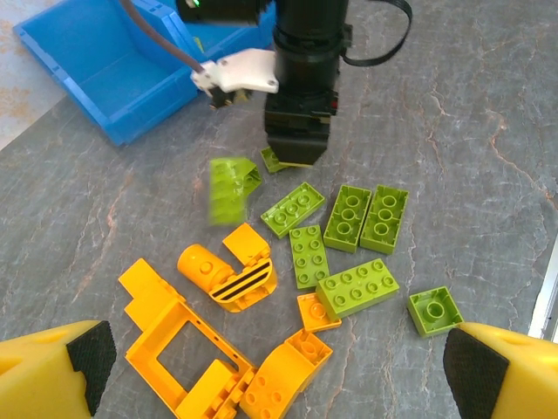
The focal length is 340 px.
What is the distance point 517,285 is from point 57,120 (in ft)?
2.121

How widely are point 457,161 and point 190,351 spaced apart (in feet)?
1.102

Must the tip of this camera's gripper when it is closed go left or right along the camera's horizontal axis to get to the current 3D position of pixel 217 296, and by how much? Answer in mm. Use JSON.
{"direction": "left", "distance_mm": 53}

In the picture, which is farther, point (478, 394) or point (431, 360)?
point (431, 360)

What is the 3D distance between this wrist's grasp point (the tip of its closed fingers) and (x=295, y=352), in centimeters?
19.0

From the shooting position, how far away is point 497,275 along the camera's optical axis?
30.2cm

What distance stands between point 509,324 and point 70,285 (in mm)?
431

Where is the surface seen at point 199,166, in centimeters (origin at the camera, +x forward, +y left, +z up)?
(43.6, 9.6, 5.6)

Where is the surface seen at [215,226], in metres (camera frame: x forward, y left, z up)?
(0.382, 0.066, -0.018)

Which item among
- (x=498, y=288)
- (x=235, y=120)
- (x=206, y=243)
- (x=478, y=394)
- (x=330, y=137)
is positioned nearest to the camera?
(x=478, y=394)

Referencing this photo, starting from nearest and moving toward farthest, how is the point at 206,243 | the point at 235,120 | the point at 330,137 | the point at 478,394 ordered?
the point at 478,394
the point at 206,243
the point at 330,137
the point at 235,120

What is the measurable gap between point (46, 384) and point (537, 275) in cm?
35.8

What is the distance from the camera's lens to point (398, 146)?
39.6cm

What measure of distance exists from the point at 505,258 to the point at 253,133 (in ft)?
1.020

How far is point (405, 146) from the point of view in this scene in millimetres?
395

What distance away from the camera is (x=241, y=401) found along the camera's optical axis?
0.264 m

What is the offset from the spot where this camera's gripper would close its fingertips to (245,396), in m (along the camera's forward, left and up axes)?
(0.166, 0.024, -0.107)

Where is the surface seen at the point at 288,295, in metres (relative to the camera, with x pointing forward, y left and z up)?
(0.326, -0.013, -0.081)

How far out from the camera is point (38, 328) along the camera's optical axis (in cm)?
35.4

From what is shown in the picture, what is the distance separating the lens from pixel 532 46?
1.455 feet

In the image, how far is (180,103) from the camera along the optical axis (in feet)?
1.573

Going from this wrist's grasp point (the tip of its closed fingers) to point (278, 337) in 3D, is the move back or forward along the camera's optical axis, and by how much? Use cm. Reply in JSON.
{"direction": "forward", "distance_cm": 21.4}

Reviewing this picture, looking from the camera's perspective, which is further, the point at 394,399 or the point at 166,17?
the point at 166,17

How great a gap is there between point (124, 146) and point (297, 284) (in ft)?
1.068

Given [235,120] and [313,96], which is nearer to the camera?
[313,96]

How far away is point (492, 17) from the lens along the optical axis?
0.490 meters

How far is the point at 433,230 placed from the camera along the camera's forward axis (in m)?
0.335
